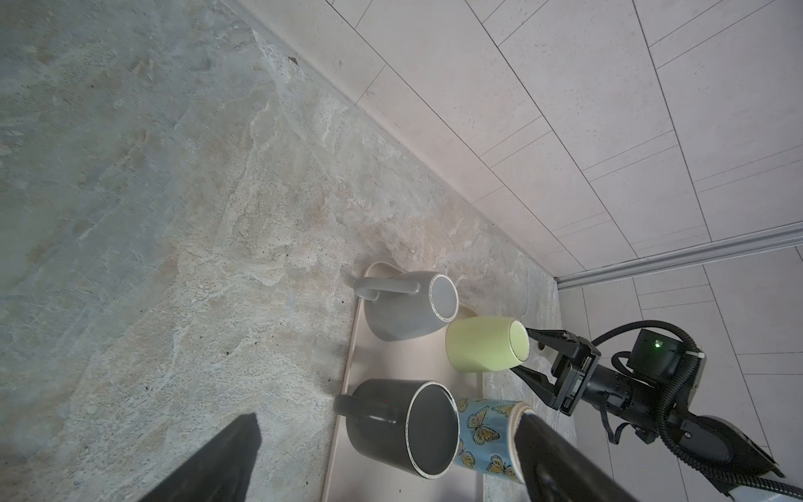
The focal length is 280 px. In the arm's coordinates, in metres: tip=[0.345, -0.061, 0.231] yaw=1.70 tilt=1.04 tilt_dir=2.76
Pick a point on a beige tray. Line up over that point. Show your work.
Beige tray: at (361, 480)
Where the gripper would land: (225, 405)
Offset right in the picture ≈ 0.150 m
Offset up in the picture ≈ -0.076 m
Picture right, in the arm's axes = (cos(yaw), sin(yaw)) = (cos(1.70), sin(1.70)) = (-0.129, 0.992)
Picture up, in the arm's axes = (-sin(yaw), cos(yaw)) = (-0.992, -0.129)
Move = offset right · picture right + offset up · picture up = 0.150 · (-0.129, 0.992) + (-0.076) · (-0.992, -0.129) = (0.056, 0.159) m
Target = tip + move = (0.345, -0.061) + (0.056, 0.159) = (0.401, 0.098) m
Distance to move = √(0.056² + 0.159²) = 0.169 m
Lined up to begin with (within 0.02 m)? 0.169 ≥ 0.02, so no
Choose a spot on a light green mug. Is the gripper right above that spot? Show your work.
Light green mug: at (486, 342)
Where the gripper would land: (225, 405)
Offset right in the picture ≈ 0.316 m
Offset up in the picture ≈ 0.070 m
Picture right, in the arm's axes = (cos(yaw), sin(yaw)) = (cos(1.70), sin(1.70)) = (-0.129, 0.992)
Picture up, in the arm's axes = (-sin(yaw), cos(yaw)) = (-0.992, -0.129)
Move = offset right · picture right + offset up · picture up = 0.316 · (-0.129, 0.992) + 0.070 · (-0.992, -0.129) = (-0.110, 0.304) m
Target = tip + move = (0.345, -0.061) + (-0.110, 0.304) = (0.235, 0.243) m
Distance to move = √((-0.110)² + 0.304²) = 0.323 m
Lined up (within 0.02 m)? 0.323 ≥ 0.02, so no
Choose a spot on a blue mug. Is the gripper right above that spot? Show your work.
Blue mug: at (489, 417)
Where the gripper would land: (225, 405)
Offset right in the picture ≈ 0.287 m
Offset up in the picture ≈ -0.020 m
Picture right, in the arm's axes = (cos(yaw), sin(yaw)) = (cos(1.70), sin(1.70)) = (-0.129, 0.992)
Picture up, in the arm's axes = (-sin(yaw), cos(yaw)) = (-0.992, -0.129)
Move = offset right · picture right + offset up · picture up = 0.287 · (-0.129, 0.992) + (-0.020) · (-0.992, -0.129) = (-0.017, 0.287) m
Target = tip + move = (0.345, -0.061) + (-0.017, 0.287) = (0.328, 0.226) m
Distance to move = √((-0.017)² + 0.287²) = 0.288 m
Lined up (within 0.02 m)? 0.288 ≥ 0.02, so no
